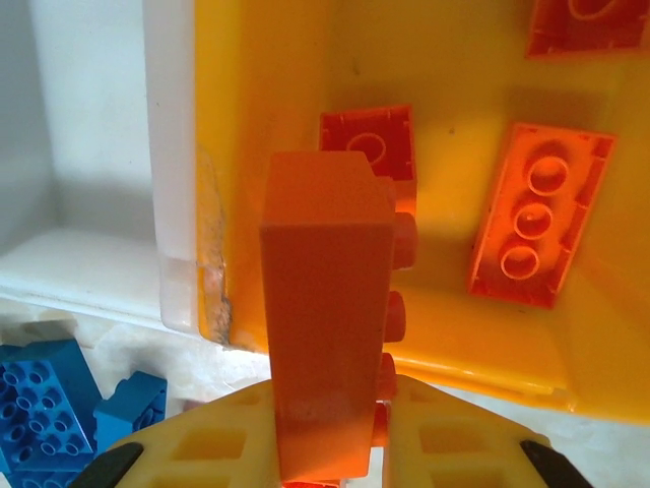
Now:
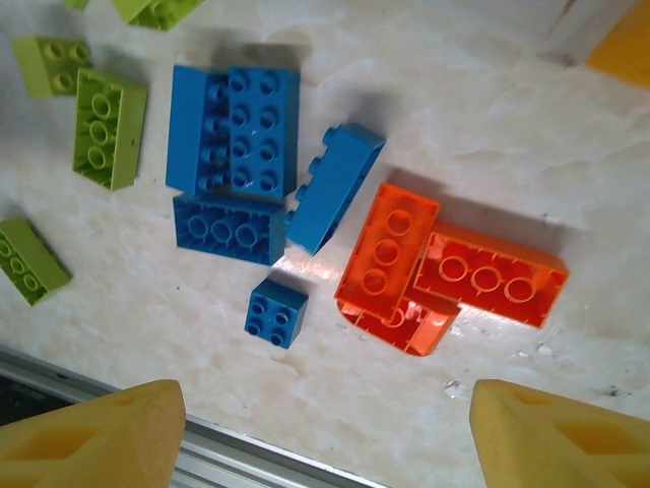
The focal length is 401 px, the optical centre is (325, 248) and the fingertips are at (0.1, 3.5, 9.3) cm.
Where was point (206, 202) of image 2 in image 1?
[31, 469]
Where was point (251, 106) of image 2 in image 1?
[34, 389]
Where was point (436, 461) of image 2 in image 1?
out of view
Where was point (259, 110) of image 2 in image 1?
[41, 391]
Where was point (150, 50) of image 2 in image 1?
out of view
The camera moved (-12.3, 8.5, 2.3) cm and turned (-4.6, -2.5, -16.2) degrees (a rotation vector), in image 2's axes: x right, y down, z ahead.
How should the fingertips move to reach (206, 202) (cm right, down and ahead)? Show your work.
In image 1: (31, 469)
Lens distortion: small
Corrected for the turn = (31, 469) rotated by (4.6, 2.5, 16.2) degrees = (23, 342)
Shift in x = 23 - 206 = -183 px
Pixels from centre = 23 - 325 = -302 px
Depth = (focal length * move right - pixels from centre * move ahead) / shift = (401 * (-12.3) - (-302) * 2.3) / (-183) = (-4932.3 - (-694.6)) / (-183) = -4237.7 / (-183) = 23.2 cm
Right of the camera = (x - centre x) * depth / focal length = (206 - 325) * 23.2 / 401 = -6.9 cm
Down from the camera = (y - centre y) * depth / focal length = (202 - 248) * 23.2 / 401 = -2.7 cm
From the fingertips = (right, down, depth) - fingertips = (-6.9, -2.7, 23.2) - (0.1, 3.5, 9.3) = (-7.0, -6.2, 13.9) cm
Between the fingers? no
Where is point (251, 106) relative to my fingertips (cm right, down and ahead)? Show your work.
In image 1: (34, 389)
Lens distortion: small
Corrected for the turn = (34, 389) rotated by (4.6, 2.5, 16.2) degrees = (42, 271)
Shift in x = 42 - 251 = -209 px
Pixels from centre = 42 - 325 = -283 px
Depth = (focal length * move right - pixels from centre * move ahead) / shift = (401 * (-12.3) - (-283) * 2.3) / (-209) = (-4932.3 - (-650.9)) / (-209) = -4281.4 / (-209) = 20.5 cm
Right of the camera = (x - centre x) * depth / focal length = (251 - 325) * 20.5 / 401 = -3.8 cm
Down from the camera = (y - centre y) * depth / focal length = (106 - 248) * 20.5 / 401 = -7.3 cm
From the fingertips = (right, down, depth) - fingertips = (-3.8, -7.3, 20.5) - (0.1, 3.5, 9.3) = (-3.9, -10.8, 11.2) cm
Between the fingers? no
